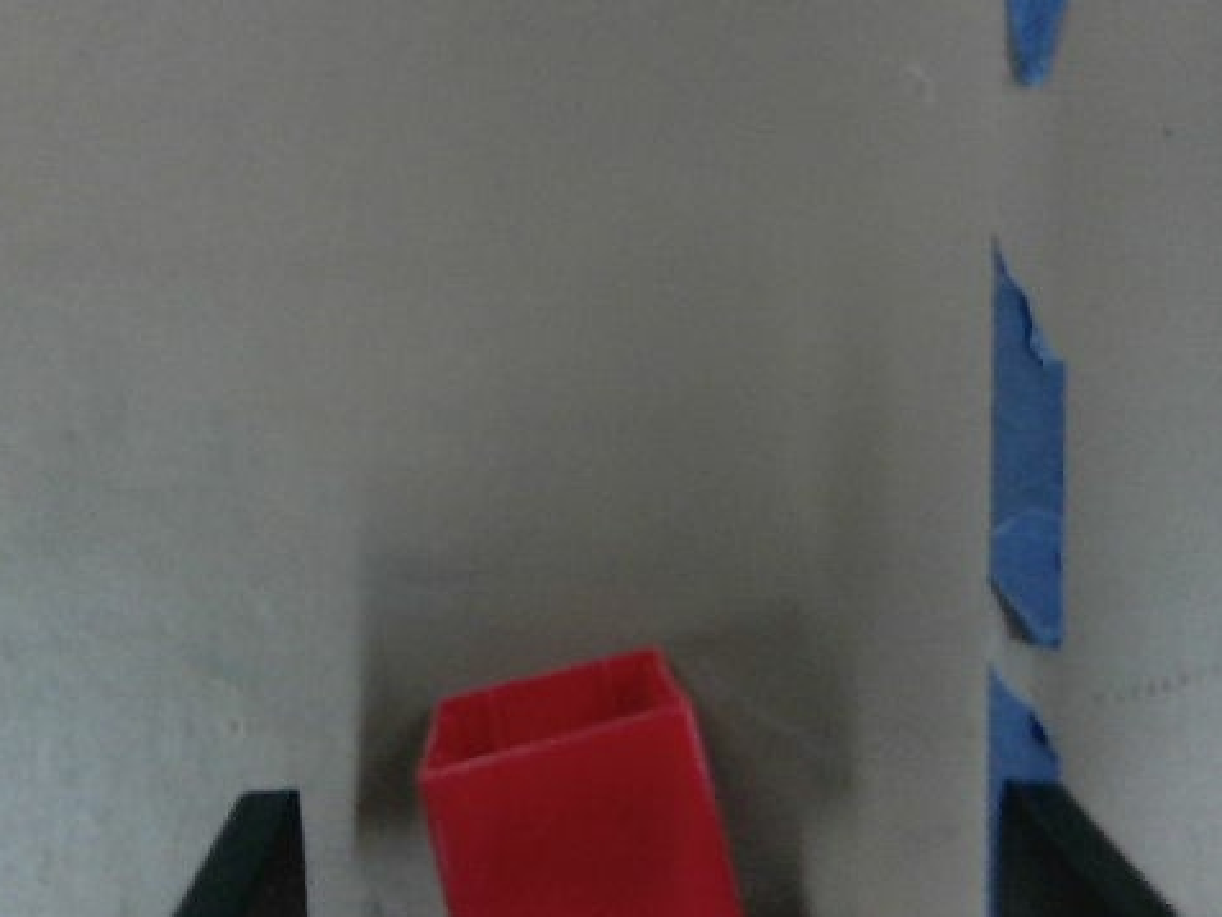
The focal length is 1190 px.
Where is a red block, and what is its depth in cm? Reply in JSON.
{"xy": [564, 779], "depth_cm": 12.8}
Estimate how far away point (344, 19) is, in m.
0.161
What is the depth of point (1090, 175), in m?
0.163
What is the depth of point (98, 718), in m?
0.158
